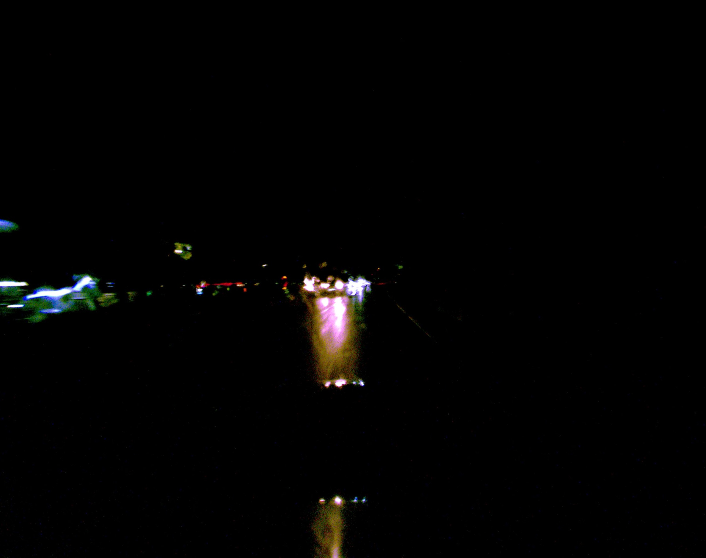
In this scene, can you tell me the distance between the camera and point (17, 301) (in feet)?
133

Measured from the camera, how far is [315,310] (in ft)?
42.9

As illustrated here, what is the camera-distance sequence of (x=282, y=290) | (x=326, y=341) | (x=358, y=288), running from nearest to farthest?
(x=326, y=341) → (x=282, y=290) → (x=358, y=288)

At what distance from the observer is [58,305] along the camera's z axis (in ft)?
76.3

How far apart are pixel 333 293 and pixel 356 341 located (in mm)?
19942

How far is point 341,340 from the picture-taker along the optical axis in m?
6.78

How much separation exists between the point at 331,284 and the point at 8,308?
49833 millimetres

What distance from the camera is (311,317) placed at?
1071cm

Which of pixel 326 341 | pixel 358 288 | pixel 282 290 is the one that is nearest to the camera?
pixel 326 341

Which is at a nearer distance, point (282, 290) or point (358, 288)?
point (282, 290)

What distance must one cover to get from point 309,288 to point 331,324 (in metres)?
32.1

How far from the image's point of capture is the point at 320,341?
6768 millimetres

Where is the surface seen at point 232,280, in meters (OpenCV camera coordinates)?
(-27.09, 0.27, 60.22)

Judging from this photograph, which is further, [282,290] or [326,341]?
[282,290]

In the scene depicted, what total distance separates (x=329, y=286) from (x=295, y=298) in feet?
21.0

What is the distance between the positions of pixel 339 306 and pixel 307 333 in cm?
737

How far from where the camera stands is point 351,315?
441 inches

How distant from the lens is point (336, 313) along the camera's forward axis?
38.8 feet

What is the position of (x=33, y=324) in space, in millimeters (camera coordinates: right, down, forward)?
(-33475, 4707, 28394)

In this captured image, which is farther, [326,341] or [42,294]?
[42,294]

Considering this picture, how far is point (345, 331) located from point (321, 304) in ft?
25.6

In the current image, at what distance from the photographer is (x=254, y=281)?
234 feet

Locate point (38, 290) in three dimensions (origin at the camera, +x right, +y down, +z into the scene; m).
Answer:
(-60.31, 2.16, 52.04)
